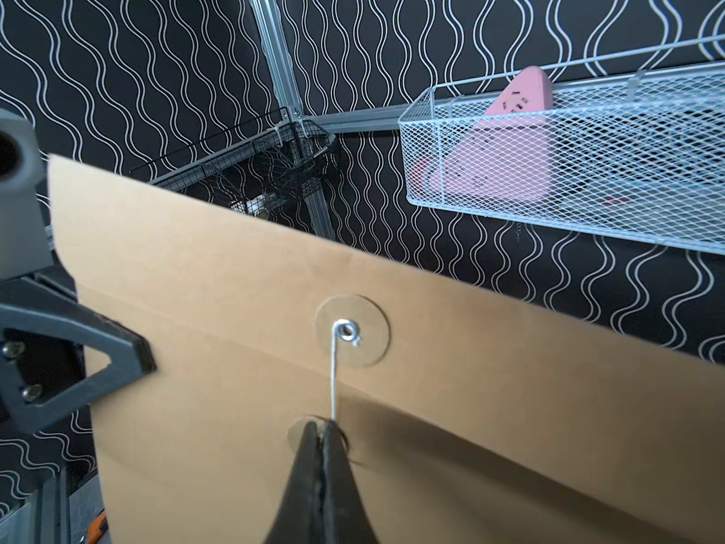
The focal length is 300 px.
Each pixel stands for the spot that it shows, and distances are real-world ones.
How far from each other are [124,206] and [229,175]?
0.602 m

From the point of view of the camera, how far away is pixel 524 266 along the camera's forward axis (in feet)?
1.788

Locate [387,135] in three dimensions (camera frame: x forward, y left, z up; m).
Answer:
(0.593, -0.044, 0.246)

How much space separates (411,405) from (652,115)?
32.7 centimetres

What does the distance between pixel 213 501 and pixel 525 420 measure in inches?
5.71

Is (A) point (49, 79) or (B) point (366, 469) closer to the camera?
(B) point (366, 469)

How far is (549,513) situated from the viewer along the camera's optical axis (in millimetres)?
101

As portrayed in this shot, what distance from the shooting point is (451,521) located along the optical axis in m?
0.111

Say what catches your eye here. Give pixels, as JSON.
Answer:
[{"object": "white string", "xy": [331, 377]}]

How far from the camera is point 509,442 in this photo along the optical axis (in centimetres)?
9.4

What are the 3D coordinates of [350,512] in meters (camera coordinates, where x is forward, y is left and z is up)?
(0.063, 0.003, -0.046)

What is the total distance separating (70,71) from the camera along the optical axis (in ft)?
1.329

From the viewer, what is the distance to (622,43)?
13.75 inches

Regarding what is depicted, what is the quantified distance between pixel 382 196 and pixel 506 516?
24.52 inches

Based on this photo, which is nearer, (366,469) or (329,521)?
(329,521)

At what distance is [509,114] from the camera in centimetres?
34.0

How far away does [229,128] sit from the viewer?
61.0cm

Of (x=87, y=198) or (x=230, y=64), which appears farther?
(x=230, y=64)
